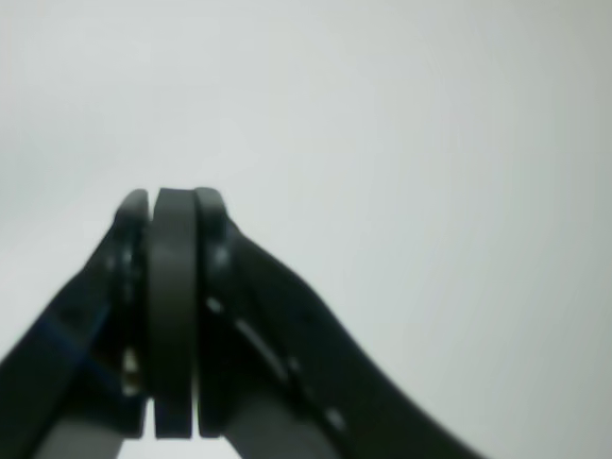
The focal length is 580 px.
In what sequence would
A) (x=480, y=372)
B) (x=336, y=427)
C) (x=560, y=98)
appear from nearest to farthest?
1. (x=336, y=427)
2. (x=480, y=372)
3. (x=560, y=98)

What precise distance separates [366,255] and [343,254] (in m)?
0.012

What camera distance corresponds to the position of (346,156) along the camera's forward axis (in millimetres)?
350

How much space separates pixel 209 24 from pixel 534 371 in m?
0.280

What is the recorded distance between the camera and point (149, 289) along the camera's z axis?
0.290 ft

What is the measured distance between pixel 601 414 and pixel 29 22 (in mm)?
383

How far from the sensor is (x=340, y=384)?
0.070m

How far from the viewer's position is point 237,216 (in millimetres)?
309

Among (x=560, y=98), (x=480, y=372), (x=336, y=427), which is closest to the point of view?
(x=336, y=427)

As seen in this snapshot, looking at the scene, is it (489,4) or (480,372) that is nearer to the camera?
(480,372)

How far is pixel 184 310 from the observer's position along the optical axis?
8.9 centimetres

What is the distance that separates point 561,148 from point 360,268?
17.2 cm

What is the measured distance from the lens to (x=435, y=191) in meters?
0.352

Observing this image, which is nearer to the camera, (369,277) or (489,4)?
(369,277)

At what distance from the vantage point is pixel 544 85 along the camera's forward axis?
0.428 meters

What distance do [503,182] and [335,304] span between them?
14.1cm

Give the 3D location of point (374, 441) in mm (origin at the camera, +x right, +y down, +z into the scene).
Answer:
(7, 22, 61)

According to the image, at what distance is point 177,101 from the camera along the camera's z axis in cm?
34.2

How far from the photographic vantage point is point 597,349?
320 mm

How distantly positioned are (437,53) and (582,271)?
0.566 feet

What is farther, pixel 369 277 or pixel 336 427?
pixel 369 277

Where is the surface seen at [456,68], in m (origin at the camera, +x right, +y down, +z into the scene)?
(0.098, -0.107, 0.416)

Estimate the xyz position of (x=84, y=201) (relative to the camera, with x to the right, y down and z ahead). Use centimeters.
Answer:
(-11.5, -1.5, 29.0)
